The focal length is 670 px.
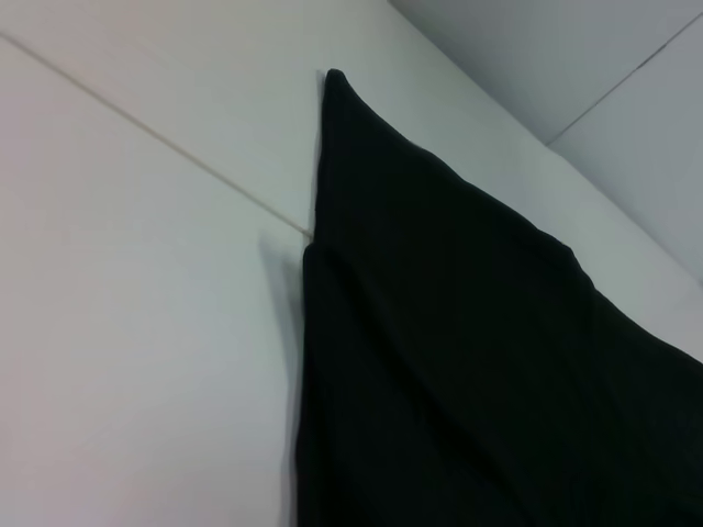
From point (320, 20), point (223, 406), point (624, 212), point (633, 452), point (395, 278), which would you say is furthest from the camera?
point (624, 212)

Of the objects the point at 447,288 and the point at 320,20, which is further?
the point at 320,20

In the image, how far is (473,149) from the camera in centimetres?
63.5

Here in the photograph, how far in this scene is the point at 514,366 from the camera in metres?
0.387

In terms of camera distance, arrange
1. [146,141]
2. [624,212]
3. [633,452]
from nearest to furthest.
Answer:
[146,141]
[633,452]
[624,212]

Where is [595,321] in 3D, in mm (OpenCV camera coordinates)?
(202, 43, 539)

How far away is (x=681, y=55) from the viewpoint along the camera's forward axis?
2.815ft

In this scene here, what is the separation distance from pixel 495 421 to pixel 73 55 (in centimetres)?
25.4

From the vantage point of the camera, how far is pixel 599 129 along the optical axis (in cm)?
92.2

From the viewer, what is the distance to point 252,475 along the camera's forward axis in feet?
0.683

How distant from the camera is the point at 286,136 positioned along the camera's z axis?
37.6 cm

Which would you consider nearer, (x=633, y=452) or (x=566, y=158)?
(x=633, y=452)

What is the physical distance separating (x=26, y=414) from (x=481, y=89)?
0.768m

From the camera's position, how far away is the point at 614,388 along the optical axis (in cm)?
47.6

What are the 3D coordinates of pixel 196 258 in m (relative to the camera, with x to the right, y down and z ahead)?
(-0.056, -0.003, 0.255)

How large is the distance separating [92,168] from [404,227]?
0.202 meters

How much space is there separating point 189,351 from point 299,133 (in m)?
0.201

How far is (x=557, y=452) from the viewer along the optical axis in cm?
35.8

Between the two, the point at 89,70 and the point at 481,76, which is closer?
the point at 89,70

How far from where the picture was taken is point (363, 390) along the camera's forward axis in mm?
260

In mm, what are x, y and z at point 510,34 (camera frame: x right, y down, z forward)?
(206, -289, 835)

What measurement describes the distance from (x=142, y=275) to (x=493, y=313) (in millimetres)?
245

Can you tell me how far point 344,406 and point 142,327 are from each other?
0.254 ft
